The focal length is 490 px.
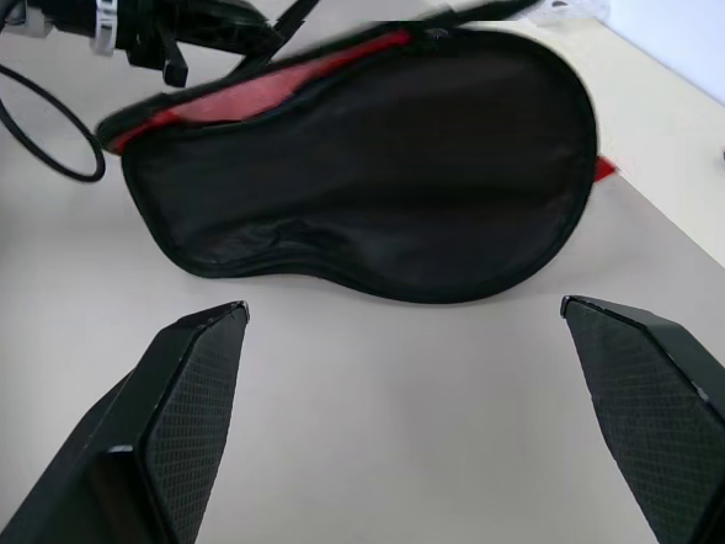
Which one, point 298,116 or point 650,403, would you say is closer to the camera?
point 650,403

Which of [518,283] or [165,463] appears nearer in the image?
[165,463]

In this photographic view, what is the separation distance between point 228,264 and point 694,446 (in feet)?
0.95

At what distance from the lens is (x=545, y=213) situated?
32.0 cm

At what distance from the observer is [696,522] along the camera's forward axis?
0.215 feet

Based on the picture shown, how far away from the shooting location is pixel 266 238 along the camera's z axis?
1.055 ft

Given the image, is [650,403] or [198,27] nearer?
[650,403]

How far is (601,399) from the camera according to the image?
0.09 m

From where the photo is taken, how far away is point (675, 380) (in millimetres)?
69

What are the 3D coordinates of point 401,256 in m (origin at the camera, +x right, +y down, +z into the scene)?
(0.025, -0.010, 0.322)

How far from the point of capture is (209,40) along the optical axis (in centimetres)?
32.0

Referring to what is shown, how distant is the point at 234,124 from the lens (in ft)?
0.92

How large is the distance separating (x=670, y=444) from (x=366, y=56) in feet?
0.78

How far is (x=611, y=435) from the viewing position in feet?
0.29

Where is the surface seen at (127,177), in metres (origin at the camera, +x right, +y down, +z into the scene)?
(-0.147, -0.059, 0.298)

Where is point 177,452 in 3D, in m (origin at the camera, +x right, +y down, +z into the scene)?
(-0.026, 0.025, 0.067)

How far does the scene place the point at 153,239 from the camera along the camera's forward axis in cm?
33.3

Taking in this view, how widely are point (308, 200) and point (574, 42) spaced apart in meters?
0.49

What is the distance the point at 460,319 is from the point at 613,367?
0.753 feet

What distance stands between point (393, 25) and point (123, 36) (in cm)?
16.4

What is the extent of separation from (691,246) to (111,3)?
44.8 centimetres
